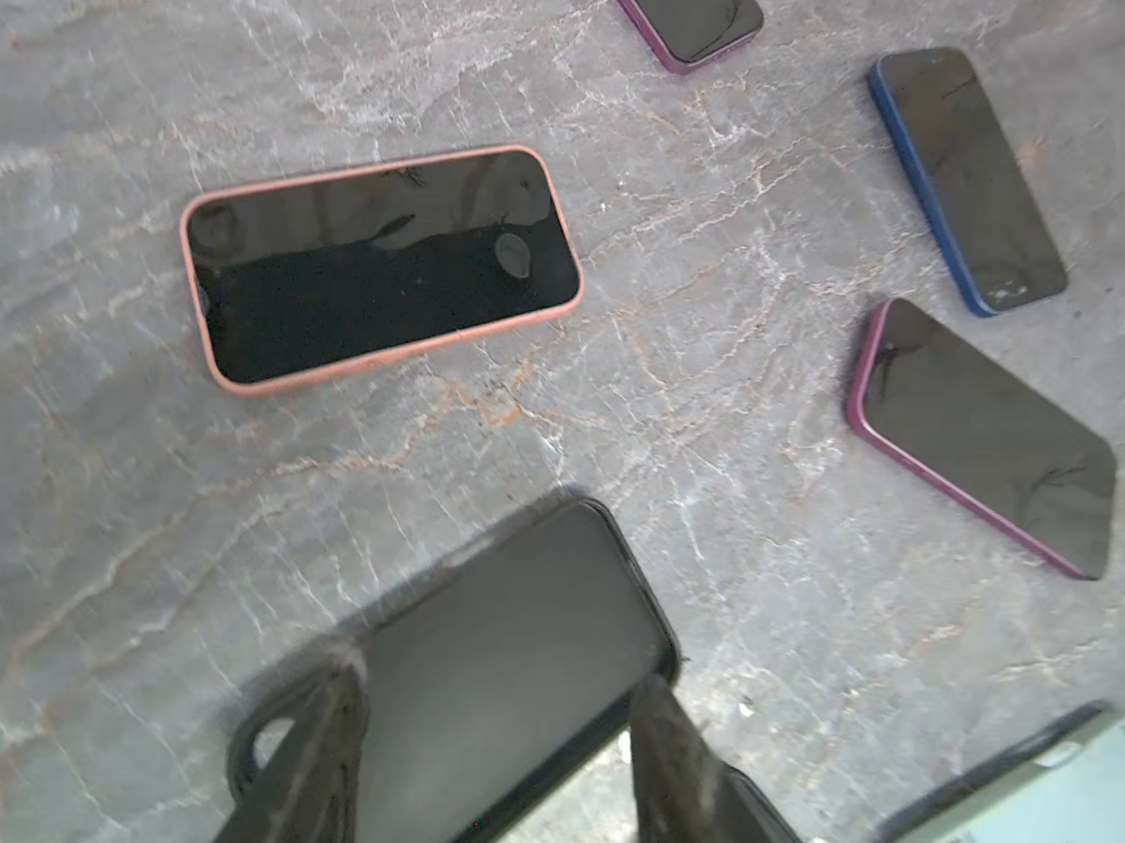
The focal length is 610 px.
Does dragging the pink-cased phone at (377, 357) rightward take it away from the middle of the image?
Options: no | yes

no

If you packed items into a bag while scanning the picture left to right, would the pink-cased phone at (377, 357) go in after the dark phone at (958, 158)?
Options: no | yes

no

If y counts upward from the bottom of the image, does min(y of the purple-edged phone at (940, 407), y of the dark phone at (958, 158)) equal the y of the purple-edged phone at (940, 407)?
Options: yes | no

yes

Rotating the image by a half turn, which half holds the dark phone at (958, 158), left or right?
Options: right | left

left

